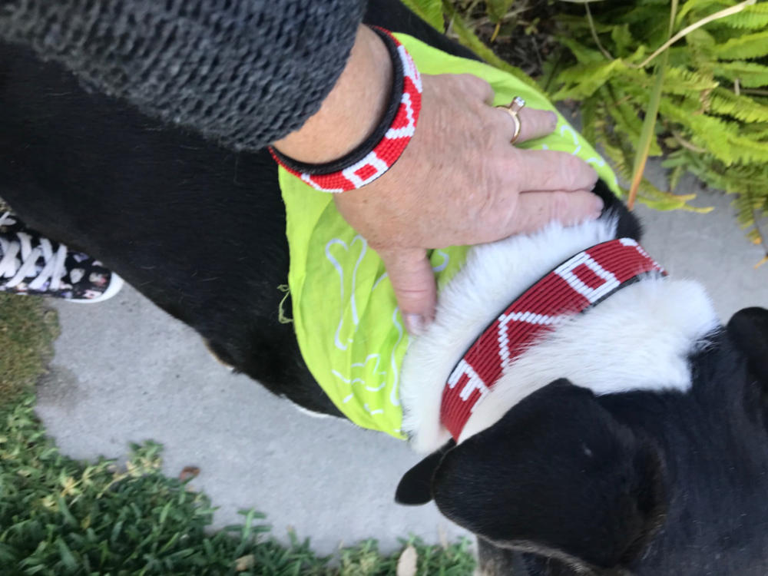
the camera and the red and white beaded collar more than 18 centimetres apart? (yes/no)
Yes
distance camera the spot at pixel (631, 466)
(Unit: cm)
31.5 centimetres
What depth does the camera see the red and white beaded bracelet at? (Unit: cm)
34.0 centimetres
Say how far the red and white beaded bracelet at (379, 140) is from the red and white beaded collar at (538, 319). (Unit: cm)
10.1 centimetres
